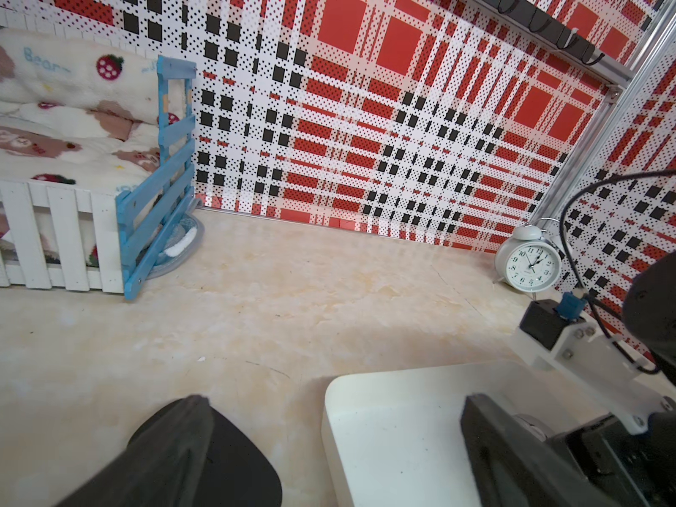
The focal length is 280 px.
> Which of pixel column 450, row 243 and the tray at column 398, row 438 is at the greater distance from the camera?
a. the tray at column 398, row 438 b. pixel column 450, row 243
b
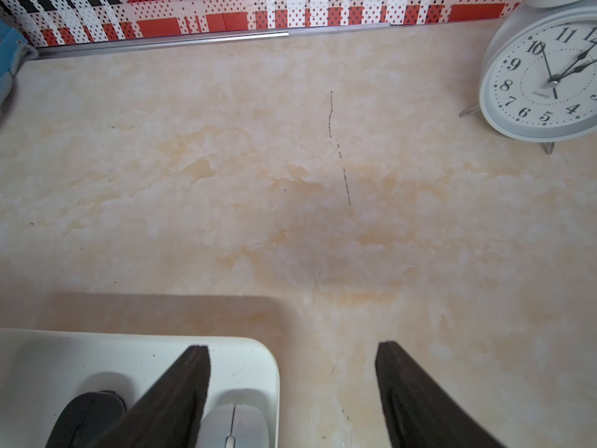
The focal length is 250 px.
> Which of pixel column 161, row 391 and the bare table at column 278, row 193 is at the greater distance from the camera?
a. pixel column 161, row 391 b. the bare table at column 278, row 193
b
